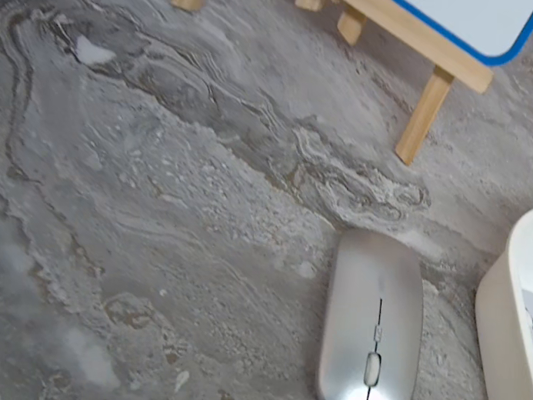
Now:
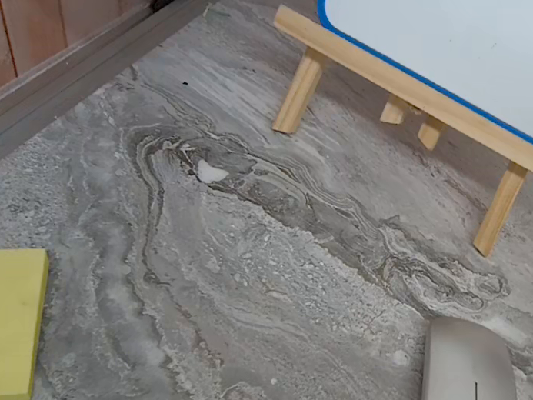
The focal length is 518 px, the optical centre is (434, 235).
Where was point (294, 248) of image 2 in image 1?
[192, 146]
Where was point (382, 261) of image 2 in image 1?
[293, 166]
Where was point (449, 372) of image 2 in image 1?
[355, 287]
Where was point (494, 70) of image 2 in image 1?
out of view
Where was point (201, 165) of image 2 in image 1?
[81, 43]
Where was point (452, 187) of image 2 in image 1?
[379, 86]
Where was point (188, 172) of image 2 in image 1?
[63, 50]
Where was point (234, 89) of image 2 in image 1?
out of view
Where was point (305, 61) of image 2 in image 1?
out of view
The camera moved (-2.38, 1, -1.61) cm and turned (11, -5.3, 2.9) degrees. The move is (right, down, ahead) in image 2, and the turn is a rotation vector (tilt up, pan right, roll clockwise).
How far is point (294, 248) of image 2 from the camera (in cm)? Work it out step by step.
In image 1: (192, 146)
Lens distortion: small, but non-square pixels can throw off triangulation
Depth by eye ≈ 33.7 cm
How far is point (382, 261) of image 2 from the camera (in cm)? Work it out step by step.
In image 1: (293, 166)
Lens distortion: small
Without the rotation = (293, 166) rotated by (-11, 5.3, -2.9) degrees = (343, 272)
Shift in x = 343 − 382 = -39 px
Pixels from centre = 343 − 434 = -91 px
Depth = (focal length × move right − pixels from centre × move ahead) ÷ shift = (518 × (-2.38) − (-91) × (-1.61)) ÷ (-39) = (-1232.84 − 146.51) ÷ (-39) = -1379.35 ÷ (-39) = 35.4 cm
